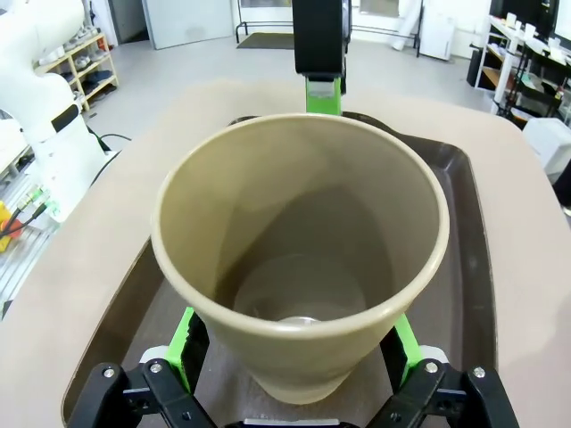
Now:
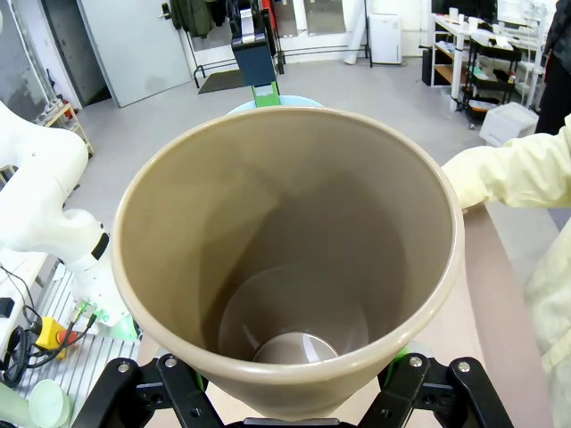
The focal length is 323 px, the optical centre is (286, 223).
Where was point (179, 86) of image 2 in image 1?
[219, 38]
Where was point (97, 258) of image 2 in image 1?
[58, 129]
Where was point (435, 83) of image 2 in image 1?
[479, 85]
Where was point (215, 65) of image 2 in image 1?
[260, 24]
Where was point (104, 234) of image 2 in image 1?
[74, 106]
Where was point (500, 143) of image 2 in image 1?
[537, 153]
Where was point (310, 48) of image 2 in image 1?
[359, 26]
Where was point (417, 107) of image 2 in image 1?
[457, 103]
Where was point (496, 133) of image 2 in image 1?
[534, 143]
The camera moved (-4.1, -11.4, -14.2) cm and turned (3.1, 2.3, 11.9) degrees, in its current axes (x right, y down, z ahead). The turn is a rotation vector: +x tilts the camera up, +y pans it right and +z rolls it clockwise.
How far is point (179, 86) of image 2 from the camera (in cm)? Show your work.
Same point in image 1: (219, 38)
Lens distortion: too large to triangulate
Depth ≈ 377.8 cm
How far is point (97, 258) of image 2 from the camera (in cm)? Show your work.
Same point in image 1: (58, 129)
Lens distortion: too large to triangulate
Depth ≈ 54.2 cm
